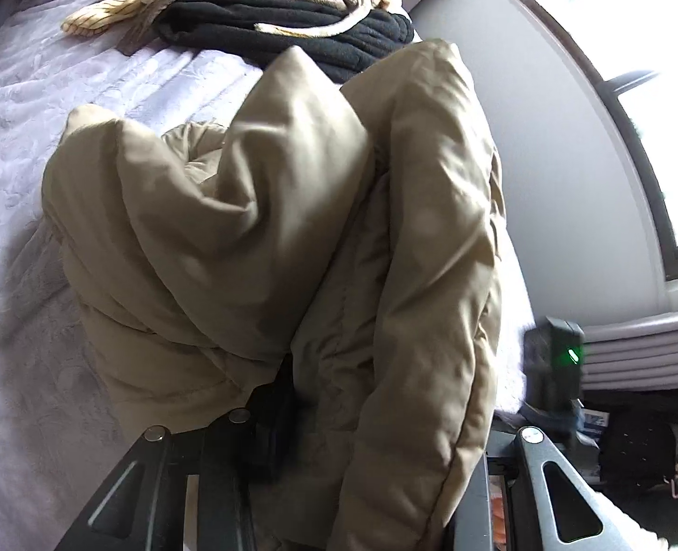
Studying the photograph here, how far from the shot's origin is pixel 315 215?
2.96 inches

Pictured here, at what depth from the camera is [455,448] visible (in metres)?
0.05

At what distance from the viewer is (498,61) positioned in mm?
757

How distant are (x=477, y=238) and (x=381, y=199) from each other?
28 mm

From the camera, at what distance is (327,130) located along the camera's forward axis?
7.2cm

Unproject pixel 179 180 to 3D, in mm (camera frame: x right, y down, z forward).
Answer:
(-44, -27, 69)

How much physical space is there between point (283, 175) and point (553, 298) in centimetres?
101.8

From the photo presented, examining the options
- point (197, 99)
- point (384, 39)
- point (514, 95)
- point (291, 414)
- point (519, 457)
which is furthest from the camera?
point (514, 95)

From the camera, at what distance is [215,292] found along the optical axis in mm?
81

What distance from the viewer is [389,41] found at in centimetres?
44.0

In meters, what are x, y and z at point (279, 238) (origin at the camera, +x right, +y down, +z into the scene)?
(-0.015, -0.010, 0.073)

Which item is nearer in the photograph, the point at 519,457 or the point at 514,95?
the point at 519,457

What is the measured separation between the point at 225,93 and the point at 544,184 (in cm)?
94.4

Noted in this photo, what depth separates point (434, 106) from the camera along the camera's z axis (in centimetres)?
6.7

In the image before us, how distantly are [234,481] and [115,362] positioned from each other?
3.67 inches

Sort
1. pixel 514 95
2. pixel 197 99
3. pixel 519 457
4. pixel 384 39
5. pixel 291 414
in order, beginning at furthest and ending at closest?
pixel 514 95
pixel 384 39
pixel 197 99
pixel 291 414
pixel 519 457

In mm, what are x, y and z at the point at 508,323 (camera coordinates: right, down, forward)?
(284, 78, 426)

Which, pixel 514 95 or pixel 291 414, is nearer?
pixel 291 414

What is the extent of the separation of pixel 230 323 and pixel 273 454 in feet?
0.14

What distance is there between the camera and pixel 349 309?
74 mm

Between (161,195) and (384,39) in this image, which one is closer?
(161,195)

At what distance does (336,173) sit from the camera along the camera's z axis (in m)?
0.07

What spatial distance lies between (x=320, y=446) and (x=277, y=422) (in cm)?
1.4
